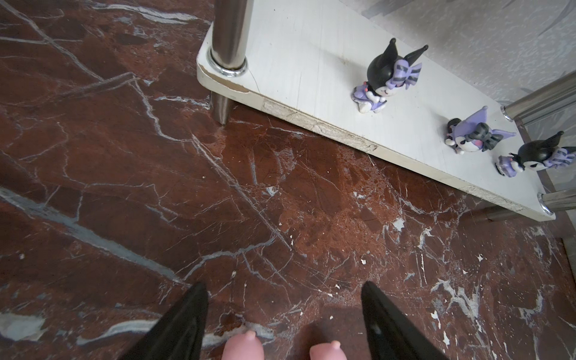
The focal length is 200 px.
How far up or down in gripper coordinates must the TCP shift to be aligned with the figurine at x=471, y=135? up 1.2 in
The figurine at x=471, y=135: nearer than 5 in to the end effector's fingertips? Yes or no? no
